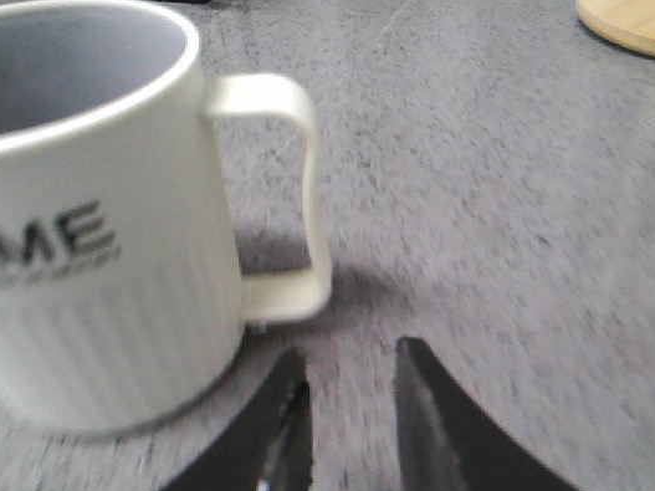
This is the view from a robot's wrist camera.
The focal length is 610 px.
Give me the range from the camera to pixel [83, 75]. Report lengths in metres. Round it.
Roughly 0.17 m.
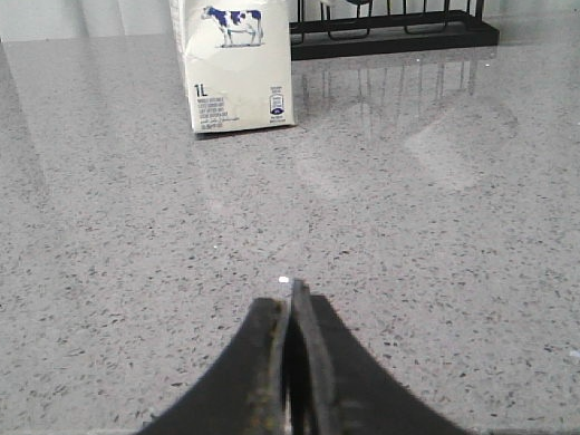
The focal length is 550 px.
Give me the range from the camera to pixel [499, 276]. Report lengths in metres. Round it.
Roughly 0.24 m.
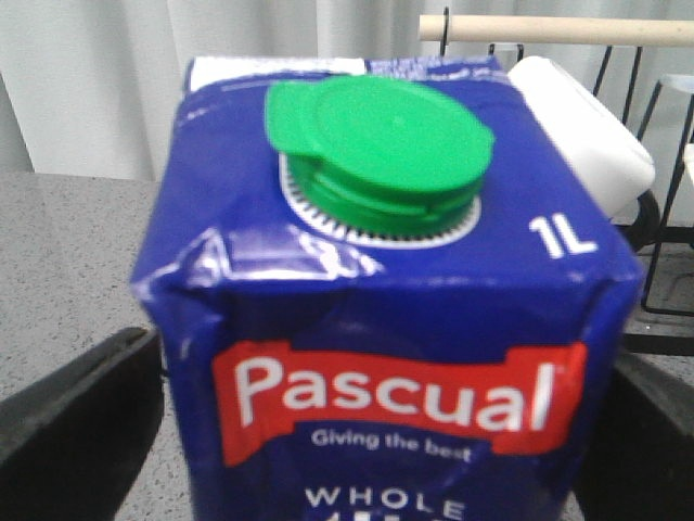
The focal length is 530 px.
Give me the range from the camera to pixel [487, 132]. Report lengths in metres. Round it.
Roughly 0.08 m.
